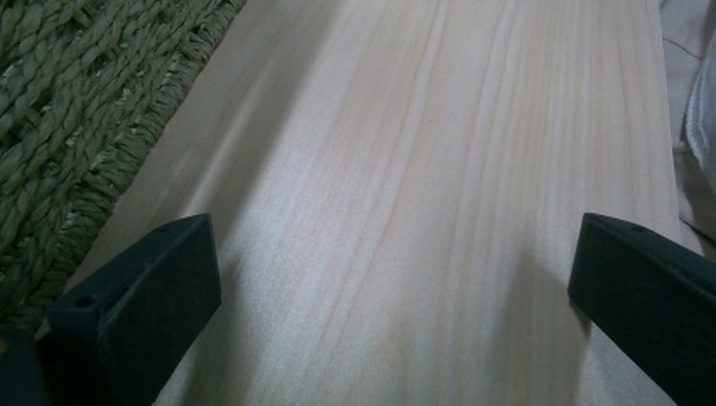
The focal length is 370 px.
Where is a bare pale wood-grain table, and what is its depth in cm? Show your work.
Pixel: (423, 170)
Edges: (119, 203), (676, 203)
Apparent size = 676 - 119 = 557 px
Actual size: about 16.9 cm
Depth = focal length * actual size / apparent size = 370 * 16.9 / 557 = 11.2 cm
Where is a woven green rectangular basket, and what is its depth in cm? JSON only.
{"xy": [76, 109], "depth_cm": 8.8}
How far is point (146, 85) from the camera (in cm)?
10.7
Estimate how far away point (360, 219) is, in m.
0.107
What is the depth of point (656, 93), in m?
0.131
